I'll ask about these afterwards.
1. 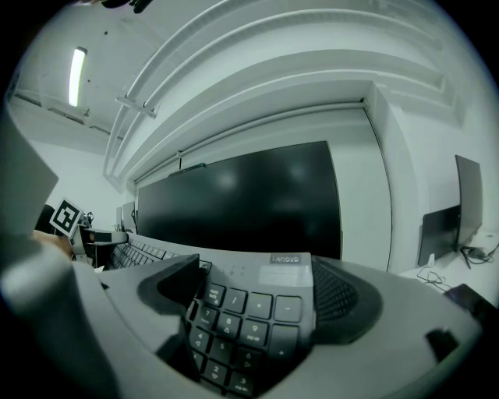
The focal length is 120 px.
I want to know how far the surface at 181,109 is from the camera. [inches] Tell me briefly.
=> Its depth is about 33.1 inches.
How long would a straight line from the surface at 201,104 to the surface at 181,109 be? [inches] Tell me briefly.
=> About 8.2 inches.
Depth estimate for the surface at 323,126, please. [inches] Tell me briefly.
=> The surface at 323,126 sits about 25.9 inches away.
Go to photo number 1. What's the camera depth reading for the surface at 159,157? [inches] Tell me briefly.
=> Around 49.0 inches.
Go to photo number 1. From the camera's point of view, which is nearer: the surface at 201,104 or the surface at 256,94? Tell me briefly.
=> The surface at 256,94 is closest.
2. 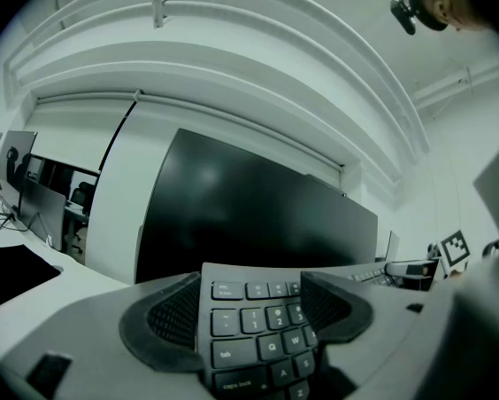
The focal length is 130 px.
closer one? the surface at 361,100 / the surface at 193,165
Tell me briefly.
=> The closer one is the surface at 193,165.
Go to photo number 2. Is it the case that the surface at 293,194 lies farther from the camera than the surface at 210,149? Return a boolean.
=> True
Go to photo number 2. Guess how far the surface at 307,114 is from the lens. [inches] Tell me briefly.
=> Approximately 31.4 inches.
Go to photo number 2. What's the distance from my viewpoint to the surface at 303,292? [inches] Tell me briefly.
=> 3.1 inches or so.
